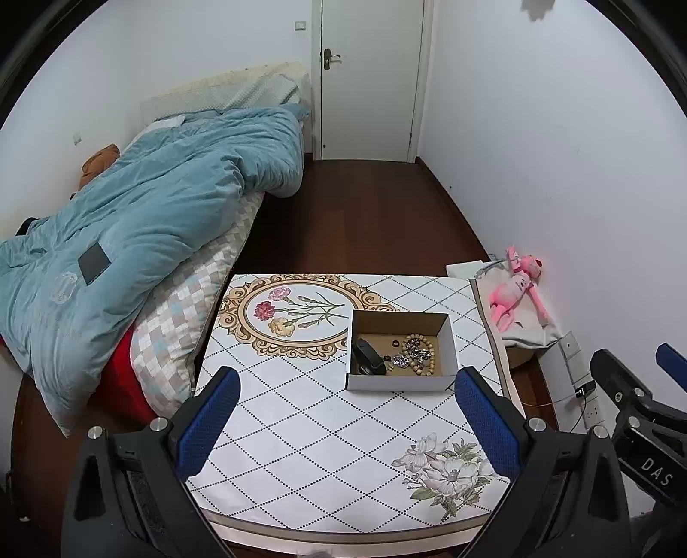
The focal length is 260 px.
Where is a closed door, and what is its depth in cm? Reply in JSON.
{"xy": [369, 77], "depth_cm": 157.6}
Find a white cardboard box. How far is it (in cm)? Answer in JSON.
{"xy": [447, 339], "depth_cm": 43.8}
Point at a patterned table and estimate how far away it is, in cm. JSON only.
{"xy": [301, 421], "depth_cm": 38.4}
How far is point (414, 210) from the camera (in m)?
1.625
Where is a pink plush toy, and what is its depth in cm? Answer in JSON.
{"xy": [518, 291], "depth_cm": 83.0}
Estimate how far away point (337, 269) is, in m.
1.244
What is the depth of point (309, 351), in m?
0.470
